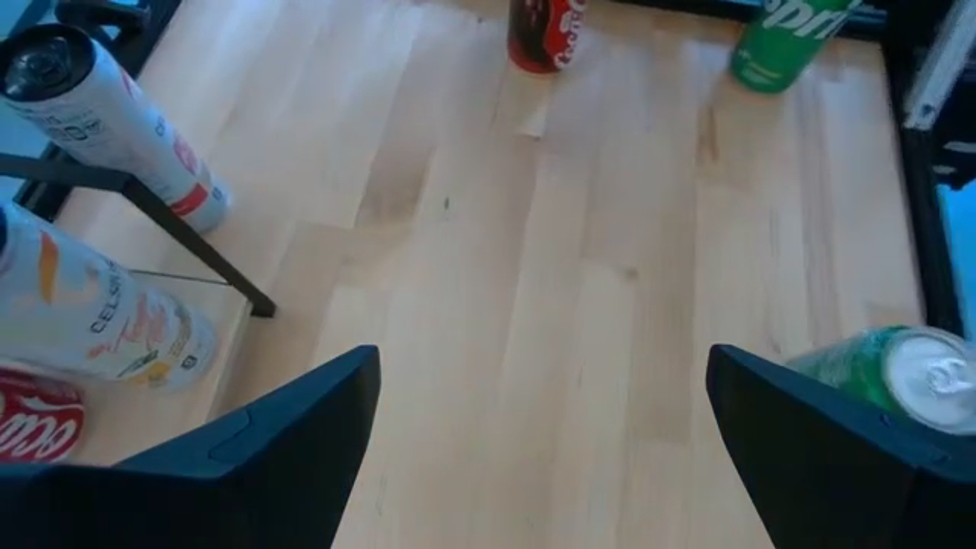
[request] If I put my fingers on the left side of the red Coca-Cola can located at [41, 409], from the camera's view, are they between the red Coca-Cola can located at [41, 409] and the red cola can located at [540, 46]?
(1) yes
(2) no
[reply] (2) no
[request] If this image were shown on a transparent display and viewed from its front, is the red Coca-Cola can located at [41, 409] to the left or right of the red cola can located at [540, 46]?
(1) right
(2) left
[reply] (2) left
